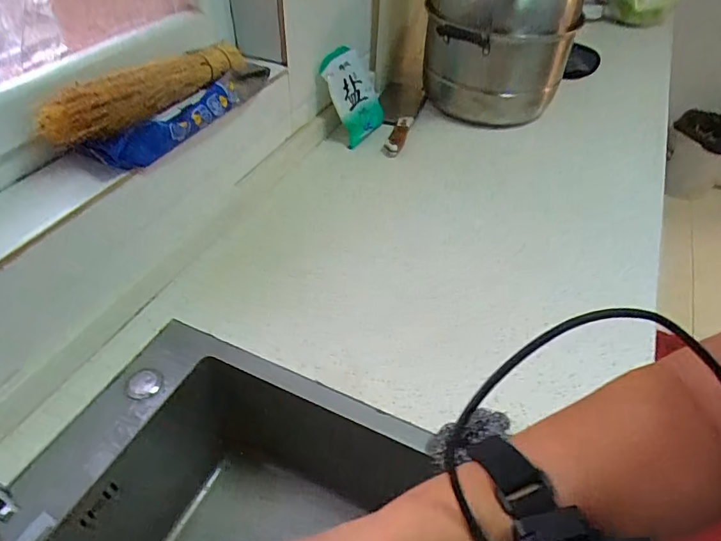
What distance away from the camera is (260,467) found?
2.078ft

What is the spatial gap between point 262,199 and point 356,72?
0.305 metres

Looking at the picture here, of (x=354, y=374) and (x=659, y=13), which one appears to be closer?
(x=354, y=374)

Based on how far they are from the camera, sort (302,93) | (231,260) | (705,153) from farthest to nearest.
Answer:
1. (705,153)
2. (302,93)
3. (231,260)

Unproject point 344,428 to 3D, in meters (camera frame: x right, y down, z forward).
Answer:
(-0.016, 0.165, 0.513)

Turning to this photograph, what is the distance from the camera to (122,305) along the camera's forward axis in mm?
573

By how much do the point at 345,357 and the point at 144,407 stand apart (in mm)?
220

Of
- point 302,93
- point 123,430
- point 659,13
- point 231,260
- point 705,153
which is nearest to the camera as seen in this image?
point 123,430

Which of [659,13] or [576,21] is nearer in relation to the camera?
[576,21]

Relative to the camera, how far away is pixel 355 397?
52.2 cm

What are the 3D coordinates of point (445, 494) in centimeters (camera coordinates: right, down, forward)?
(4.4, 11.7, 25.6)

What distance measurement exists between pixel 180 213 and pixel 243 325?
0.527 feet

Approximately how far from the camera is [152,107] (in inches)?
21.47

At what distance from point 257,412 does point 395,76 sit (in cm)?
76.8

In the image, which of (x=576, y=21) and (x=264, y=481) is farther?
(x=576, y=21)

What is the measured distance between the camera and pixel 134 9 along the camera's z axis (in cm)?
61.4

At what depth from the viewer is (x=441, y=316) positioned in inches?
23.96

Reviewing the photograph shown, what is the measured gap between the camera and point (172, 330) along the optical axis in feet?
1.881

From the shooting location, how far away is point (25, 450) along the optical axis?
1.579 feet

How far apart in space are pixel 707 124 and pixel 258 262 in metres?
2.127

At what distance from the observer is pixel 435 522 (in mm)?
247

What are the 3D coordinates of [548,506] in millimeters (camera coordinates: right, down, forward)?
(95, 119, 246)

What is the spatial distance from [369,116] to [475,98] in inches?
7.66
